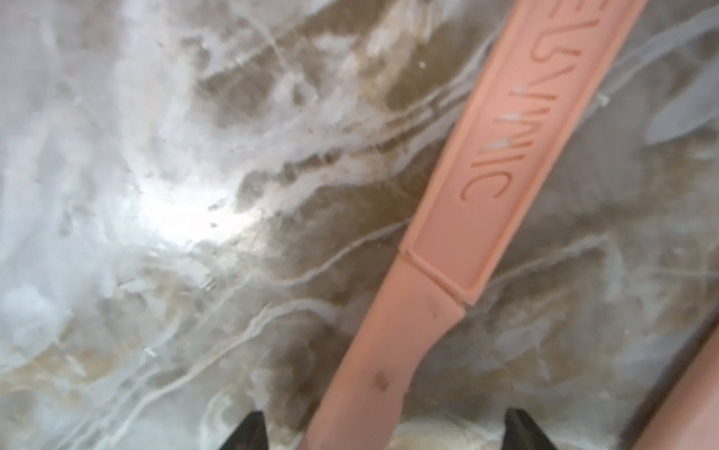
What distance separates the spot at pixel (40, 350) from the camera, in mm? 102 mm
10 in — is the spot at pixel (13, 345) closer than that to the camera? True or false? true
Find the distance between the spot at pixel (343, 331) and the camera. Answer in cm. 9.5 cm
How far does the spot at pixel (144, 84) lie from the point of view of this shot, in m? 0.078 m
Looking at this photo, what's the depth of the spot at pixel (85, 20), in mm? 74 mm
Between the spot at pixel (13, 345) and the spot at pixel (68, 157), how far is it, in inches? 1.9 in
